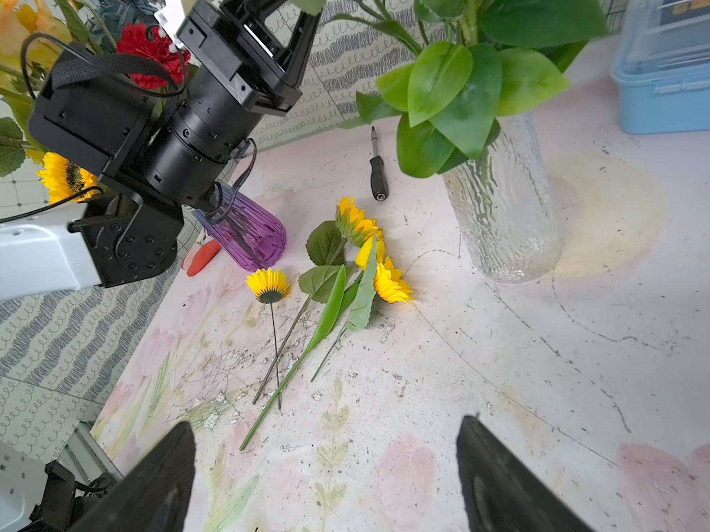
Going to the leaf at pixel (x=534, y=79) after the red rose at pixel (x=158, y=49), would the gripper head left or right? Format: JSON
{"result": "right"}
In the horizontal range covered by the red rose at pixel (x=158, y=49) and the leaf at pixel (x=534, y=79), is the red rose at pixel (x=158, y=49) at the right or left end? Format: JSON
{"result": "left"}
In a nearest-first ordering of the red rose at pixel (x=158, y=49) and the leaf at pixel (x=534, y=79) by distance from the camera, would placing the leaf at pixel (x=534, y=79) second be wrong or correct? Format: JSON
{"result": "wrong"}
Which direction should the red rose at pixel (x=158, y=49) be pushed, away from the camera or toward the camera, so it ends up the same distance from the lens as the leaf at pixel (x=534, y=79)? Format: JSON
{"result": "toward the camera"}
